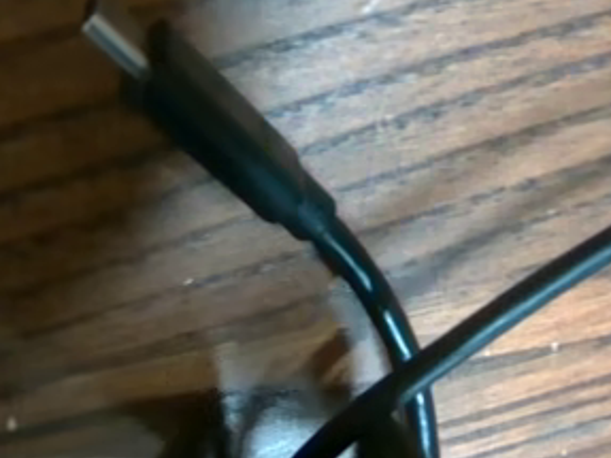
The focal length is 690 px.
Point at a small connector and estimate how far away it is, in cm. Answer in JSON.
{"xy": [182, 90], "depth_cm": 7.2}
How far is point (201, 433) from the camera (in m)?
0.082
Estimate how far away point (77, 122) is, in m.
0.078
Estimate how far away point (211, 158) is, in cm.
7.6
